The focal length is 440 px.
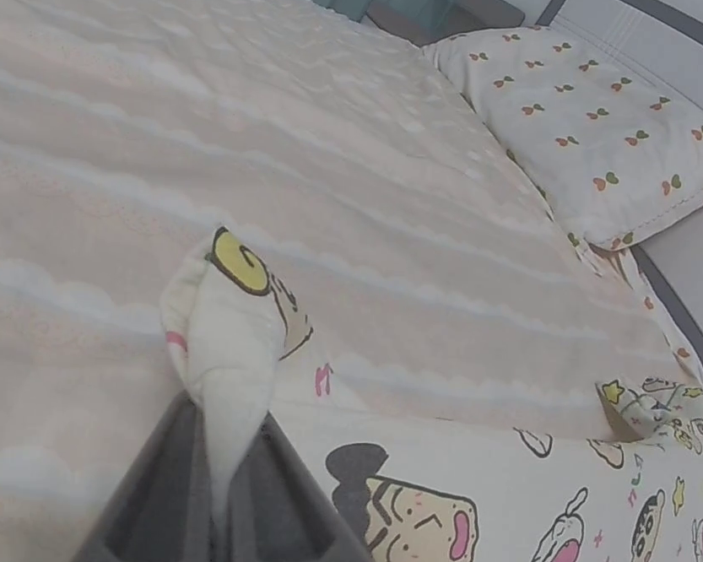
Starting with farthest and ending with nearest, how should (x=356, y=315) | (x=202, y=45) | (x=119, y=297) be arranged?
1. (x=202, y=45)
2. (x=356, y=315)
3. (x=119, y=297)

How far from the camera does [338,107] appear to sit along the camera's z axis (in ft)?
1.587

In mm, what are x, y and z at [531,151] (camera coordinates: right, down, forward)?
(322, -208, 750)

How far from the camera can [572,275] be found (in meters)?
0.567

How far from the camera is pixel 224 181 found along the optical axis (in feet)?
0.910

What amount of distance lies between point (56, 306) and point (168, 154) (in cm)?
14.0

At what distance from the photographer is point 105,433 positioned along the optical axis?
0.147m

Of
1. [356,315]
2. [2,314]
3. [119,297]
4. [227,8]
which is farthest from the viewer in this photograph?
[227,8]

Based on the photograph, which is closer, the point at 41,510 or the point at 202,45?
the point at 41,510

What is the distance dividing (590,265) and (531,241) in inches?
6.85

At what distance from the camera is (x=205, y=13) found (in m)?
0.471

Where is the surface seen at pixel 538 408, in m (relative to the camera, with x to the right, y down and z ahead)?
(0.139, 0.096, 0.331)

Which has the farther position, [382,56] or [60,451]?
[382,56]

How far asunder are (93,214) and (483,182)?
1.676 feet

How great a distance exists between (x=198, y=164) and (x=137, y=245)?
0.301 feet

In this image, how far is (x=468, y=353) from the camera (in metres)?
0.323

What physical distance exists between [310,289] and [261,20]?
0.511 metres

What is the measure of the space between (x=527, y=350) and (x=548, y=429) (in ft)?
0.236

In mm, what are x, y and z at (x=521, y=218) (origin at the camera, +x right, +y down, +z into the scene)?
(224, -72, 578)

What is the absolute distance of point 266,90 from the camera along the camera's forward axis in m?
0.385

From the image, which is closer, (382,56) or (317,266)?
(317,266)

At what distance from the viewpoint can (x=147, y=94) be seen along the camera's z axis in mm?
284

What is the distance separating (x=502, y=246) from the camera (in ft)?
1.597
